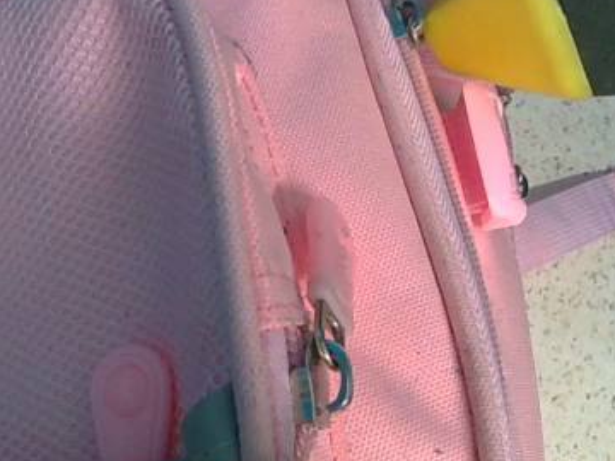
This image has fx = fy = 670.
[request] 9 inches — is the point at (x=144, y=161) closer than that to the camera? Write 1 for yes and 0 for no.
[reply] 1
[request] What's nearer the camera in this picture, the point at (x=308, y=118) or the point at (x=29, y=226)?
[reply] the point at (x=29, y=226)
[request] From this vantage point, how far off is the point at (x=354, y=255)?
[reply] 4.9 inches
[request] Given 9 inches, is the point at (x=93, y=147) nearer the camera than that? Write 1 for yes and 0 for no.
[reply] 1
[request] Taking depth into account, what's the distance between the point at (x=144, y=161) and the point at (x=29, y=226)?
[reply] 1.0 inches
[request] What depth does the camera see the point at (x=422, y=425) at?
[reply] 4.6 inches
[request] Tell me the distance between the camera and the point at (x=146, y=132).
[reply] 4.3 inches
[request] Next, the distance between the point at (x=93, y=147) and the point at (x=308, y=118).
[reply] 1.7 inches
